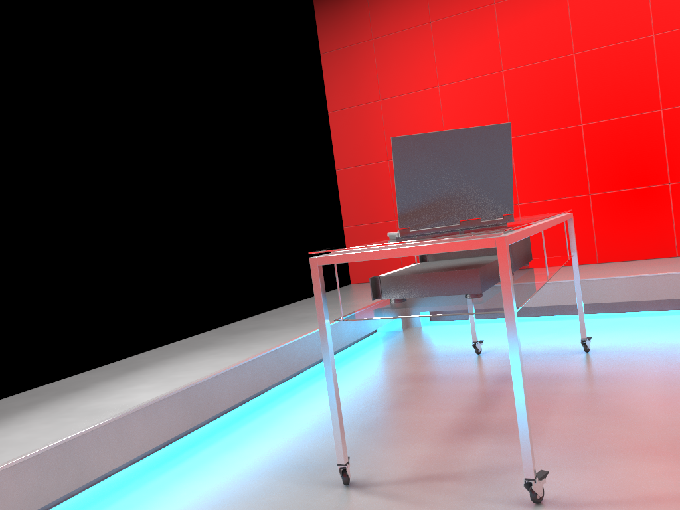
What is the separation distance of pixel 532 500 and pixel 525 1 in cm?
383

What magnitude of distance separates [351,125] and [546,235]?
1.83 metres

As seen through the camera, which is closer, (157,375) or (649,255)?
(157,375)

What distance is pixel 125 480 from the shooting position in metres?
1.98

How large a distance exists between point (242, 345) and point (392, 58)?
9.68ft

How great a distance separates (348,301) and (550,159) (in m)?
1.83

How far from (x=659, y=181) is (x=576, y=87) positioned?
0.86 meters

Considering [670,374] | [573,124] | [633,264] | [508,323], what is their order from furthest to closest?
[573,124] → [633,264] → [670,374] → [508,323]

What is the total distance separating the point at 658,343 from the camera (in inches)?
111

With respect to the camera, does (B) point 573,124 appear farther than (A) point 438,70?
No

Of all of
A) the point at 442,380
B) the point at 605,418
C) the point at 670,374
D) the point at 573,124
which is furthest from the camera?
the point at 573,124

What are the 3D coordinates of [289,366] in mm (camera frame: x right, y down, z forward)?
(-233, 521, 2740)

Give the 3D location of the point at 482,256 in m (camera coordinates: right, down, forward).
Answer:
(0.53, 0.01, 2.19)

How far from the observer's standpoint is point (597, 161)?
4165 millimetres

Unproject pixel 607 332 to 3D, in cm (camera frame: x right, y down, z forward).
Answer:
(144, 42, 318)

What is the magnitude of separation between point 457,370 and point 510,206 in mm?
1303

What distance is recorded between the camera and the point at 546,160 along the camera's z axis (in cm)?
432

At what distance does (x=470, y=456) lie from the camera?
181 centimetres

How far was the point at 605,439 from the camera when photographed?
5.91 feet

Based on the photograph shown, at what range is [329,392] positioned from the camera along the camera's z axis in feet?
5.52

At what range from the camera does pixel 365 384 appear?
9.11 ft

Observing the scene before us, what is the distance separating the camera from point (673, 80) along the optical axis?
3907mm

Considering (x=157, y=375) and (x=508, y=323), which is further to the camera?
(x=157, y=375)
